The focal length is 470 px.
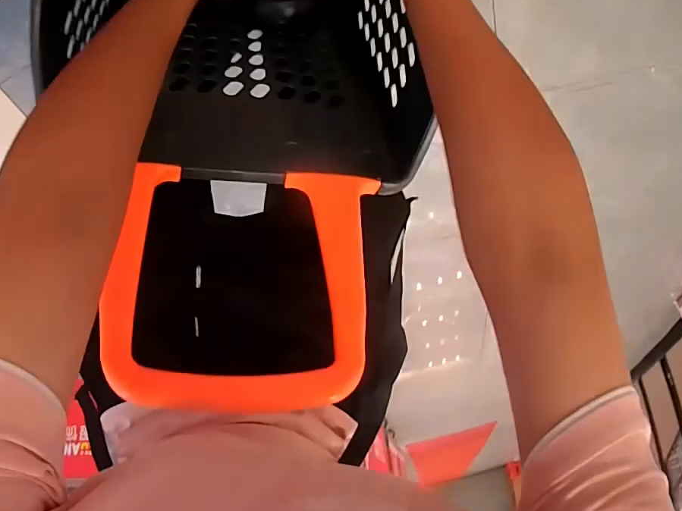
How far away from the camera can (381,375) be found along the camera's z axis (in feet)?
1.721

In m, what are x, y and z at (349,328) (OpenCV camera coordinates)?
(0.008, 0.066, 0.419)

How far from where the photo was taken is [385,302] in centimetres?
56.2

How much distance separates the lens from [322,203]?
0.477 meters

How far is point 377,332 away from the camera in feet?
1.777

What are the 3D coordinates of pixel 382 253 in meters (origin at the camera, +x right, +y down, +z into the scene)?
(0.051, -0.003, 0.575)

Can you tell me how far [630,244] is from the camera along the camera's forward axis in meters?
2.383

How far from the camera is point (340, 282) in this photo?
0.439 m

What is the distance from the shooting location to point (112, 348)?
339 mm

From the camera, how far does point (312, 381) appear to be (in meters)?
0.386

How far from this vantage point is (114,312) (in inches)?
13.64

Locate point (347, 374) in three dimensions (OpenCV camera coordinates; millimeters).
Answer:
(7, 103, 399)
